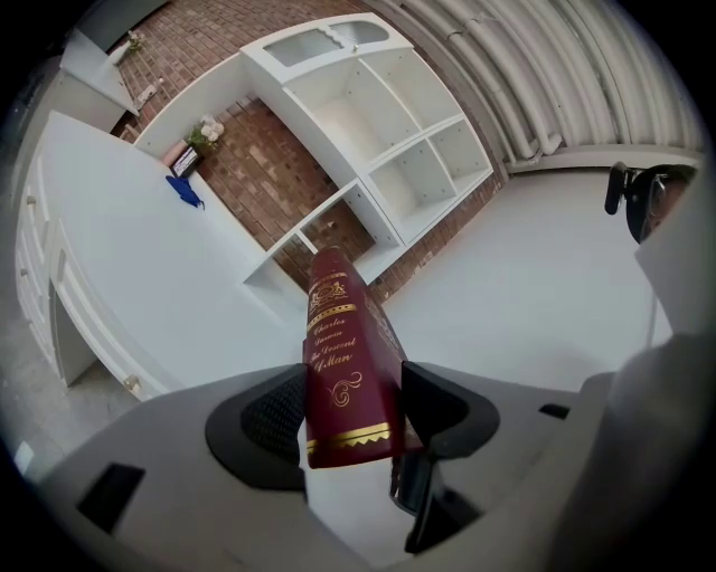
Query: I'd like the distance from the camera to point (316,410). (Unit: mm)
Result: 72 mm, roughly.
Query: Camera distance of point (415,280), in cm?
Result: 92.4 cm, roughly.
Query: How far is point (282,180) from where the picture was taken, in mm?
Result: The depth is 640 mm.
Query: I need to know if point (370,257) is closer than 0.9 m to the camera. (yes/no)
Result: Yes.
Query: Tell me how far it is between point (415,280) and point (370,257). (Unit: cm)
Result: I'd say 39.3 cm.
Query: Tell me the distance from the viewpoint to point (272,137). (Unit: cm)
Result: About 56.3 cm from the camera.
